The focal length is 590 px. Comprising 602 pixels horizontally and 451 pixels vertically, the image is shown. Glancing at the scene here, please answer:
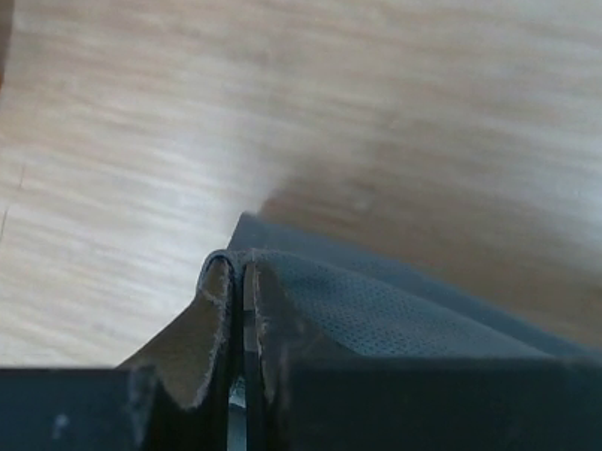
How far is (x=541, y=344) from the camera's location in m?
0.225

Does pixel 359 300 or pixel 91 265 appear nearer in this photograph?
pixel 359 300

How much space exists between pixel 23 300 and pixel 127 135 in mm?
100

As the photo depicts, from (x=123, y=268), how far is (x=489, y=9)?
0.179 metres

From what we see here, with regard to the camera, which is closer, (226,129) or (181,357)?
(181,357)

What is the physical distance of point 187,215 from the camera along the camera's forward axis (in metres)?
0.244

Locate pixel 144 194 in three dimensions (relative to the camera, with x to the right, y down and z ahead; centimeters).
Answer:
(-6.7, -1.3, 24.5)

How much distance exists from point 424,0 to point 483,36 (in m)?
0.024

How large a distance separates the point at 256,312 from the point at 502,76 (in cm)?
14.3

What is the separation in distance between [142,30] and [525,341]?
0.189 metres

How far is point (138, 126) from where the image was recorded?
0.238 metres

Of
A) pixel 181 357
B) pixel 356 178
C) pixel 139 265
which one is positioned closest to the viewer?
pixel 181 357

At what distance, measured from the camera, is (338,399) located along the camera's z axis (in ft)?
0.123

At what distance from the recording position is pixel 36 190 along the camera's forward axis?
0.835ft

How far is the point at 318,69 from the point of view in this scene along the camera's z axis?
21.8 cm

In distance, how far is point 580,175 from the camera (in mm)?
211

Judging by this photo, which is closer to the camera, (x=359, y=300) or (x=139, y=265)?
(x=359, y=300)

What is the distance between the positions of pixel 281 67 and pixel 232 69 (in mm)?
20

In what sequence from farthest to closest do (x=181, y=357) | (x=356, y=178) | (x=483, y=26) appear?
(x=356, y=178)
(x=483, y=26)
(x=181, y=357)

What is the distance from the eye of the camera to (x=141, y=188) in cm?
24.5

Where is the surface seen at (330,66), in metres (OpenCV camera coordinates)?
(0.011, -0.059, 0.217)

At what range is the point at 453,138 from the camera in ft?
0.709

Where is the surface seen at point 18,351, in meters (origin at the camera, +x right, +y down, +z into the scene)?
(-0.139, 0.062, 0.279)
